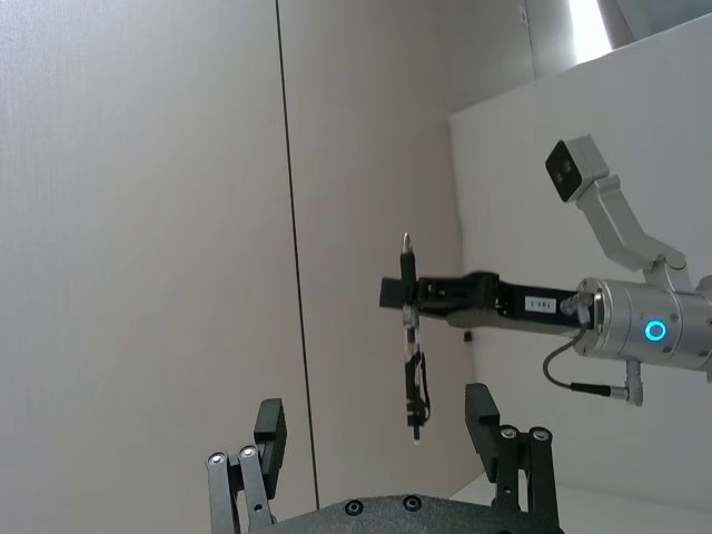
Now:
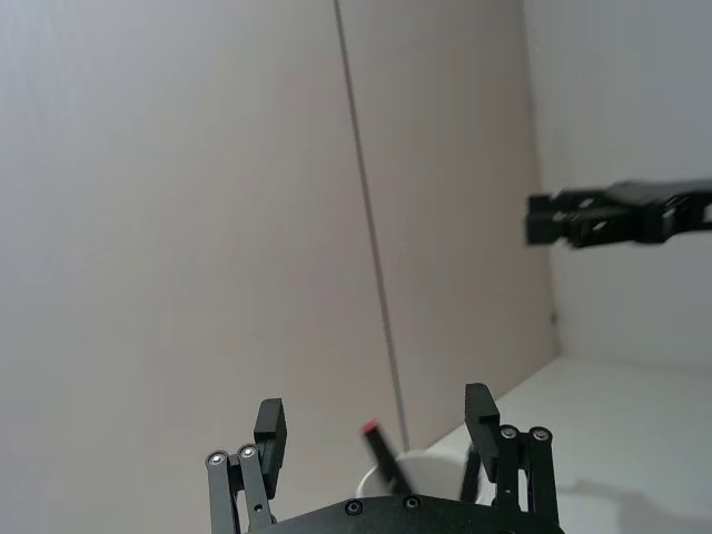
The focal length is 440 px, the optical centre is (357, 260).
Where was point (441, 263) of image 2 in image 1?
[370, 375]
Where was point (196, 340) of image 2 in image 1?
[110, 451]
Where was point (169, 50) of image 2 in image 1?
[128, 172]
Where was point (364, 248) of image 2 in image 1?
[295, 359]
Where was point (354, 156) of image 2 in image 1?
[292, 272]
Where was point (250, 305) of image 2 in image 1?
[173, 414]
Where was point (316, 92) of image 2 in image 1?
[261, 214]
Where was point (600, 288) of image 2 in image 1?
[521, 404]
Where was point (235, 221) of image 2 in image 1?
[168, 330]
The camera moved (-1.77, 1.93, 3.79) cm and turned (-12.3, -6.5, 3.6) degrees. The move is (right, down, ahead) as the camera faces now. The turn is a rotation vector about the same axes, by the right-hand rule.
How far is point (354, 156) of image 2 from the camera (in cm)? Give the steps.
In image 1: (292, 272)
Lens distortion: small
Without the rotation = (292, 272) rotated by (12.3, 6.5, -3.6) degrees = (340, 179)
Shift in y = 179 − 156 = 23 px
Pixels from centre = 179 − 260 = -81 px
Depth = (focal length × move down − pixels from centre × move ahead) / shift = (440 × 1.93 − (-81) × 3.79) / 23 = (849.2 − (-306.99)) / 23 = 1156.19 / 23 = 50.3 cm
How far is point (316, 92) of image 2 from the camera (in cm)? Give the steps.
In image 1: (261, 214)
Lens distortion: small
Without the rotation = (261, 214) rotated by (12.3, 6.5, -3.6) degrees = (303, 121)
Shift in y = 121 − 92 = 29 px
Pixels from centre = 121 − 260 = -139 px
Depth = (focal length × move down − pixels from centre × move ahead) / shift = (440 × 1.93 − (-139) × 3.79) / 29 = (849.2 − (-526.81)) / 29 = 1376.01 / 29 = 47.4 cm
